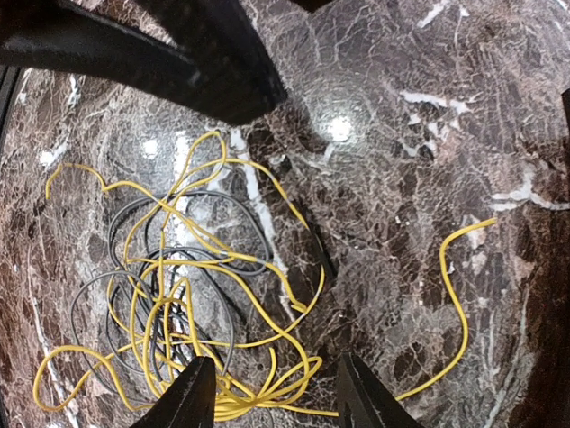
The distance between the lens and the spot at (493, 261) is 5 inches.
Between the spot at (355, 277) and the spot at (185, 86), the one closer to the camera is the spot at (185, 86).
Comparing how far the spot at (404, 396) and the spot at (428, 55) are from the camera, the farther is the spot at (428, 55).
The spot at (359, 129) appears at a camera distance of 6 inches.
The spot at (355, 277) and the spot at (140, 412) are 6 inches apart.
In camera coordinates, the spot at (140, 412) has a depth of 5 inches.
